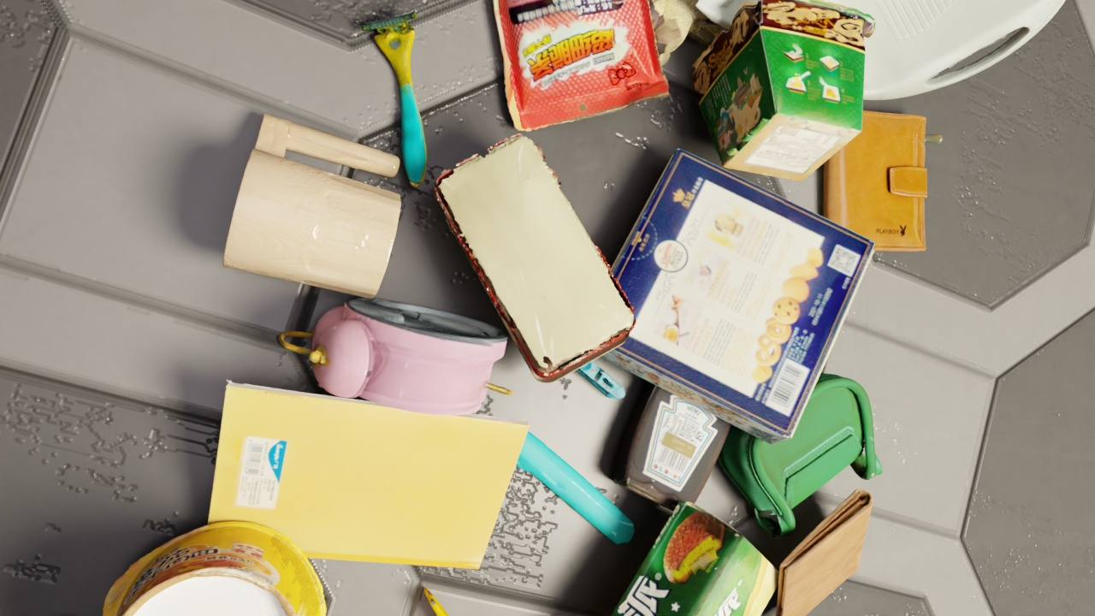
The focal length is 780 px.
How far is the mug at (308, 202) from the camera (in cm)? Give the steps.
Edge pixels: (239, 189), (397, 228)
Physical size parallel to the image plane ≈ 11.7 cm
Apparent size = √((397 − 239)² + (228 − 189)²) = 163 px
Distance from the camera = focal length × physical size ÷ apparent size = 780 × 11.7 ÷ 163 = 56.0 cm
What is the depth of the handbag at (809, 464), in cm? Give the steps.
Edge pixels: (734, 485), (869, 399)
Physical size parallel to the image plane ≈ 14.0 cm
Apparent size = √((869 − 734)² + (485 − 399)²) = 160 px
Distance from the camera = focal length × physical size ÷ apparent size = 780 × 14.0 ÷ 160 = 68.2 cm
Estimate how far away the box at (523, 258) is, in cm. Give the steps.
Edge pixels: (474, 155), (593, 361)
Physical size parallel to the image plane ≈ 17.5 cm
Apparent size = √((593 − 474)² + (361 − 155)²) = 238 px
Distance from the camera = focal length × physical size ÷ apparent size = 780 × 17.5 ÷ 238 = 57.4 cm
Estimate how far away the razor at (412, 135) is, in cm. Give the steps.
Edge pixels: (382, 19), (420, 184)
Physical size parallel to the image plane ≈ 12.9 cm
Apparent size = √((420 − 382)² + (184 − 19)²) = 169 px
Distance from the camera = focal length × physical size ÷ apparent size = 780 × 12.9 ÷ 169 = 59.5 cm
